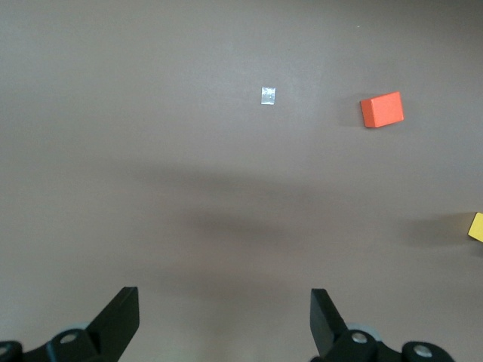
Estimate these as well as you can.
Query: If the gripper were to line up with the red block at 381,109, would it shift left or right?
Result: right
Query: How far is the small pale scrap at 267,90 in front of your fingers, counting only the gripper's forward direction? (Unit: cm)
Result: 38.5 cm
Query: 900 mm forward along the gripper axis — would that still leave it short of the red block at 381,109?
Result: nope
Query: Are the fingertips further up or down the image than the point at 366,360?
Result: up
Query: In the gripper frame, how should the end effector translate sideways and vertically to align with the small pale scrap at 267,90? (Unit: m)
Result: right 0.053 m, then up 0.199 m
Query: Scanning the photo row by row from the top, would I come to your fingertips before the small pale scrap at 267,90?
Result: nope
